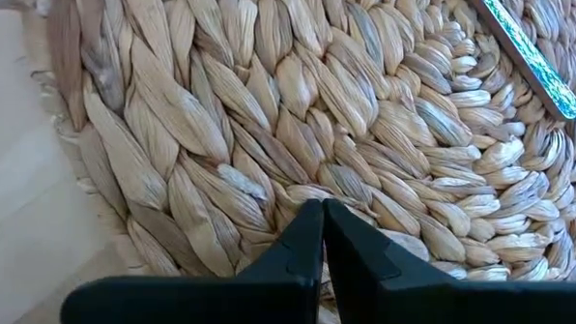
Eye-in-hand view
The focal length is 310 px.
### I want to know how far point x=354, y=225 is from point x=343, y=82. Give it in metres. Digits only.
0.059

### how far is it point x=276, y=71 to point x=149, y=67
Give it in metres. Digits only.
0.040

### Order point x=149, y=67 and point x=529, y=63 by distance to the camera: which is closest?
point x=149, y=67

### So how far away from us is point x=276, y=71 in this picture, in metres? Digits only.
0.106

### Between point x=354, y=225 and point x=343, y=82, which is at greater depth?
point x=343, y=82

